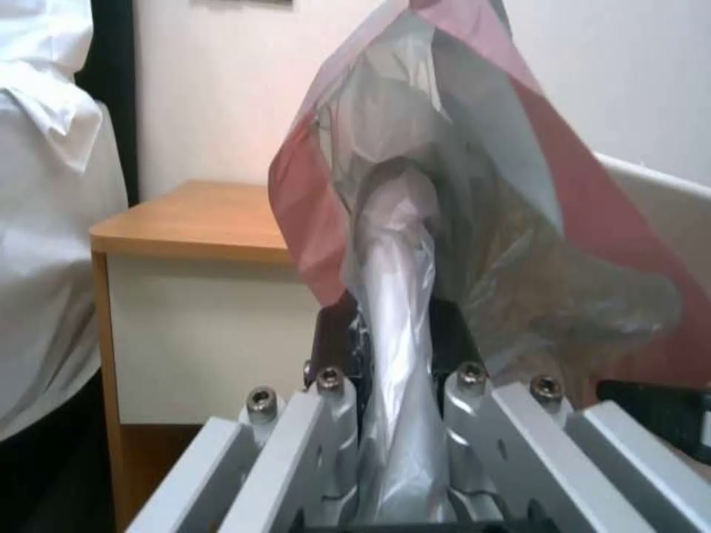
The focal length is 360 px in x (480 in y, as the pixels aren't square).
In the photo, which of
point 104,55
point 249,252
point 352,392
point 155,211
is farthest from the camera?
point 104,55

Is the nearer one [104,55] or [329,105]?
[329,105]

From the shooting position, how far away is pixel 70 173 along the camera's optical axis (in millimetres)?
404

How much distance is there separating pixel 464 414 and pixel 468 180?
0.067 meters

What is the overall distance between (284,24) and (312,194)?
21.68 inches

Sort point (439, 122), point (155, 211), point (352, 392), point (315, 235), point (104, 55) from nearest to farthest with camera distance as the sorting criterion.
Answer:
point (352, 392)
point (439, 122)
point (315, 235)
point (155, 211)
point (104, 55)

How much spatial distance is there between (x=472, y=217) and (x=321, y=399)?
3.27 inches

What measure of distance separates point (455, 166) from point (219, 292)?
0.311 metres

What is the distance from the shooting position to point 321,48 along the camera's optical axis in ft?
2.014

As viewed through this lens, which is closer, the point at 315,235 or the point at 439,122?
the point at 439,122

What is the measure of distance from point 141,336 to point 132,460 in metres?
0.129

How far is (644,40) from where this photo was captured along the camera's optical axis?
0.690m

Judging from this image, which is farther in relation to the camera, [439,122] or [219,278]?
[219,278]

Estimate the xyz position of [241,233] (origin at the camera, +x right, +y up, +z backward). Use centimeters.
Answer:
(-12.4, 3.1, -39.6)

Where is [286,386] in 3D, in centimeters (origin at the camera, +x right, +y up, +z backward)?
(-7.9, -10.0, -41.8)

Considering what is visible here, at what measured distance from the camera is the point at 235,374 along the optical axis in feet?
1.329

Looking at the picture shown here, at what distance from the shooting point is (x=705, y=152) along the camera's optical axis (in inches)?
30.65

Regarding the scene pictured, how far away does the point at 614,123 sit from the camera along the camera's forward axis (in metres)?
0.729

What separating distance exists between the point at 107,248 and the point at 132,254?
0.023 metres

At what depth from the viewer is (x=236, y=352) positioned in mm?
399

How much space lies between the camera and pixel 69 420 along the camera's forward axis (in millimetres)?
460

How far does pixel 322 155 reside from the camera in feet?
0.428

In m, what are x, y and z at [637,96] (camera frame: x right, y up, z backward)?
(0.573, 0.267, -0.721)
